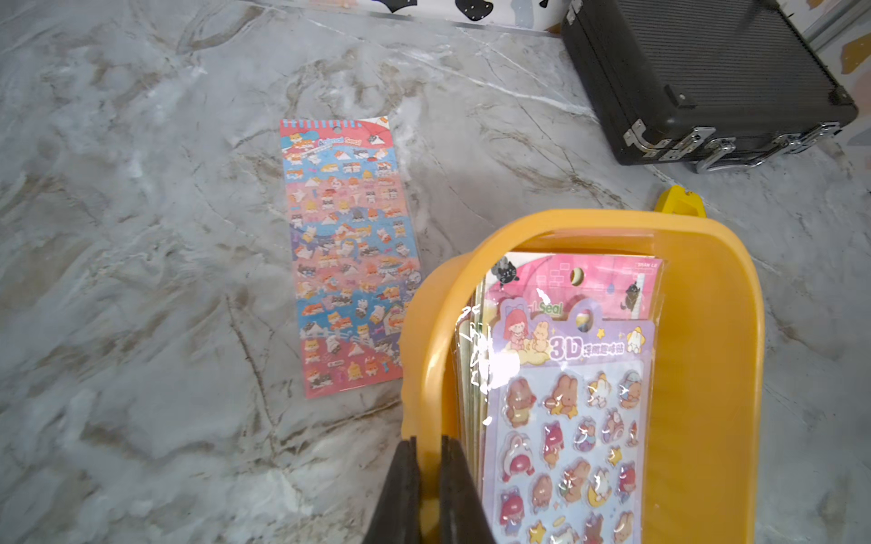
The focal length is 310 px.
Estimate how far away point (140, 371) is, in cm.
18.4
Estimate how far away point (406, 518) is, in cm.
6.4
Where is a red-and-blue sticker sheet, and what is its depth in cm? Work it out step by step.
Position in the image: (348, 254)
Edge pixels: (342, 120), (368, 385)
Size in pixels = √((368 - 342)² + (385 - 120)²) = 266 px
Physical size ≈ 21.2 cm
Distance from the camera = focal length × physical size / size in pixels = 310 × 21.2 / 266 = 24.7 cm
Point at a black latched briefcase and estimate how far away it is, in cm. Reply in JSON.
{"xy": [707, 80], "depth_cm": 30.4}
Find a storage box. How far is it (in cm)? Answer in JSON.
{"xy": [707, 330], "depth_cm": 13.9}
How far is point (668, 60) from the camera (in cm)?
30.2
